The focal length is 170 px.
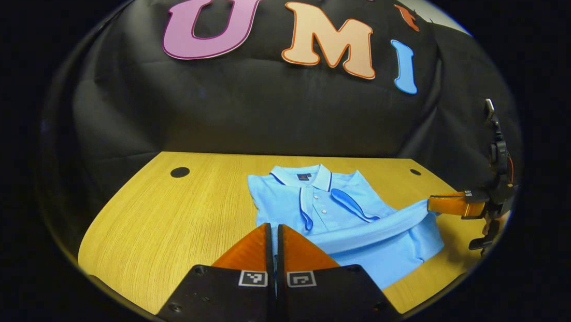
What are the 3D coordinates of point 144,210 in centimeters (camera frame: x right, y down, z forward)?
(-26.8, 11.0, 21.9)

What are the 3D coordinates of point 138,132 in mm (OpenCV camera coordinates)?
(-477, -105, 372)

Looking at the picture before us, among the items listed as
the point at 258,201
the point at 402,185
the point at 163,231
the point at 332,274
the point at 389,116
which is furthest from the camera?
the point at 389,116

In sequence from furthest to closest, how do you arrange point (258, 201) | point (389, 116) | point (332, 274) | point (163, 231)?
point (389, 116), point (258, 201), point (163, 231), point (332, 274)

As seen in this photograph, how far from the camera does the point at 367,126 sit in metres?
0.539

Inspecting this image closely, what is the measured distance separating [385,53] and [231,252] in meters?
0.714

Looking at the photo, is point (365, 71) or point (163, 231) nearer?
point (163, 231)

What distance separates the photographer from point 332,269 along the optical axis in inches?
2.76

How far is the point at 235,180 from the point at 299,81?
347 mm

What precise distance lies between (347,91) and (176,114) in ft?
1.730

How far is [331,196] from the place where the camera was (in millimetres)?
355

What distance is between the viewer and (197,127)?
1.414 ft

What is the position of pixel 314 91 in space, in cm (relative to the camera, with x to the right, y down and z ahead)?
(8.9, -23.1, 44.2)

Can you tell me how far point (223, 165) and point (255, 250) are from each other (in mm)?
372

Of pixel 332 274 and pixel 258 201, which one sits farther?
pixel 258 201

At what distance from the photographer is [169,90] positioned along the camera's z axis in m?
0.343

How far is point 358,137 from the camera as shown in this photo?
557 mm

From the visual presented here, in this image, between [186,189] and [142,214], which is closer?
[142,214]

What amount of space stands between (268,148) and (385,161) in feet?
1.495

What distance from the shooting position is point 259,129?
48.0 cm

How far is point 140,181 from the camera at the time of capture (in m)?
0.290

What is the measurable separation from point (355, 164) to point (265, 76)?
0.420 meters
